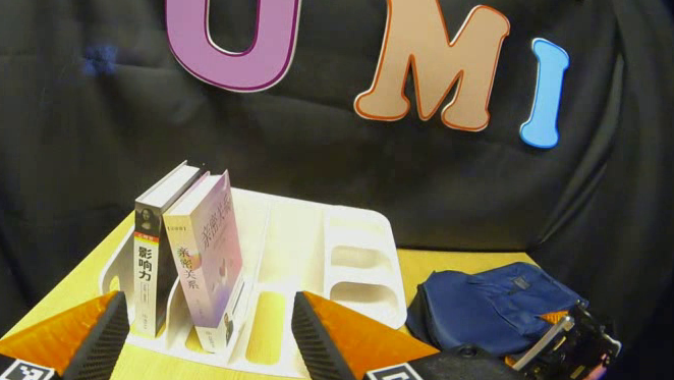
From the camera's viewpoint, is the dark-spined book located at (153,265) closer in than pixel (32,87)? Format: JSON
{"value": true}
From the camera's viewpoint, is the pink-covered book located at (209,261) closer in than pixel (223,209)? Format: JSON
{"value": true}
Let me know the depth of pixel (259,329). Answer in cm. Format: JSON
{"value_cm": 43}
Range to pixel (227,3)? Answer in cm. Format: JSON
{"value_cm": 45}
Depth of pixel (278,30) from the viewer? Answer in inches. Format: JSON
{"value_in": 19}
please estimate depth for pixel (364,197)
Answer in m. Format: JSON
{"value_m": 0.71}
